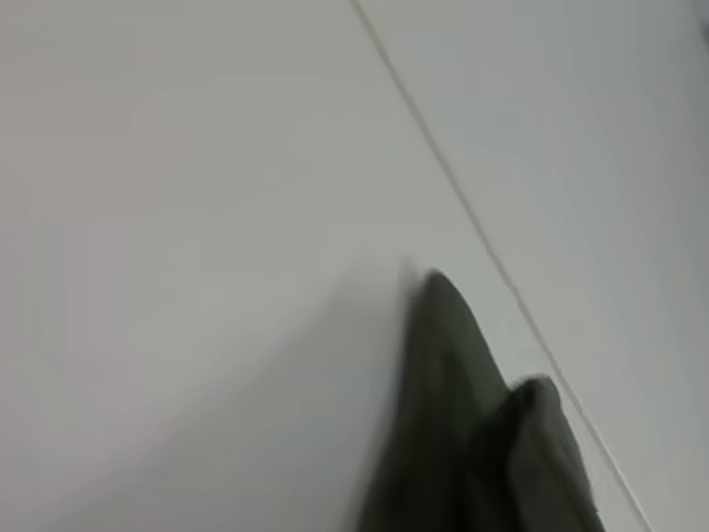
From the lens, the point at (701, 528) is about 18.8 inches away.
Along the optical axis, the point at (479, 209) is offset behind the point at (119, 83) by 5.8 inches.
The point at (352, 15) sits 14.0 inches from the camera.
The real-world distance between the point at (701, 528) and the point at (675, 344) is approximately 3.8 inches.
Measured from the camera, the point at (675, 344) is 21.5 inches away.
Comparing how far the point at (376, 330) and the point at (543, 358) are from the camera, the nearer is the point at (376, 330).
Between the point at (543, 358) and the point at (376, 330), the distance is 4.4 inches.
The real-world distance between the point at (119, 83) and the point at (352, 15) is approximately 5.1 inches.
